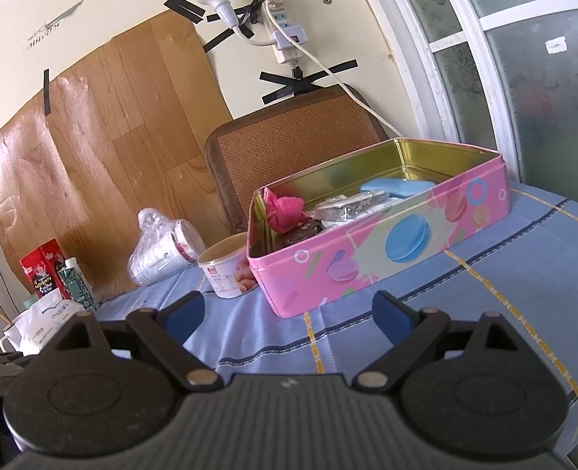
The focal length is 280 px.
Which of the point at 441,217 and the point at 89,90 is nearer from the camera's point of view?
the point at 441,217

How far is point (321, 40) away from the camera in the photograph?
1.741 feet

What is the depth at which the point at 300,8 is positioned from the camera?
499mm

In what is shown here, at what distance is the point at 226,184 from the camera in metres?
0.557

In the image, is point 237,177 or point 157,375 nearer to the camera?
point 157,375

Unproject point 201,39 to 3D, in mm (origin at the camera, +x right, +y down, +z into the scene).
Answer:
(-187, -414, 492)

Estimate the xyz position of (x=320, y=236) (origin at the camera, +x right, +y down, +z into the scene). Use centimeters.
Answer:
(2.7, 0.1, 24.5)

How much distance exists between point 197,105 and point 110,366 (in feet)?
1.911

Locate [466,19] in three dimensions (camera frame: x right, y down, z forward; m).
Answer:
(0.292, -0.348, 0.302)

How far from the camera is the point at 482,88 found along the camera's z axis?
1.339 feet

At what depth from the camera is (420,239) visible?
10.07 inches

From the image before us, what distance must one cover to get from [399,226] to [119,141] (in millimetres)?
576

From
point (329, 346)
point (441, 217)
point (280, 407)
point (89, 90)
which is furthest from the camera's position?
point (89, 90)

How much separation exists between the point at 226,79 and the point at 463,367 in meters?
0.617

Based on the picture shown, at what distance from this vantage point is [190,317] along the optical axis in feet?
0.374

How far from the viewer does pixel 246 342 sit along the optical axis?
10.20 inches

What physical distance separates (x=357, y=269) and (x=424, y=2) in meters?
0.584

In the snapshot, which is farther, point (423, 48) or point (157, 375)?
point (423, 48)

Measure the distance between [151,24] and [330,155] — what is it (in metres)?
0.498

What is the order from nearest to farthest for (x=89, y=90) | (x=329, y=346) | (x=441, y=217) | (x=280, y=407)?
(x=280, y=407)
(x=329, y=346)
(x=441, y=217)
(x=89, y=90)

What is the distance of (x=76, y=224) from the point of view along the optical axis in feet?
1.836

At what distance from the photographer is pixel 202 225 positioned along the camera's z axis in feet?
1.990

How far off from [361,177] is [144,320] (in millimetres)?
512
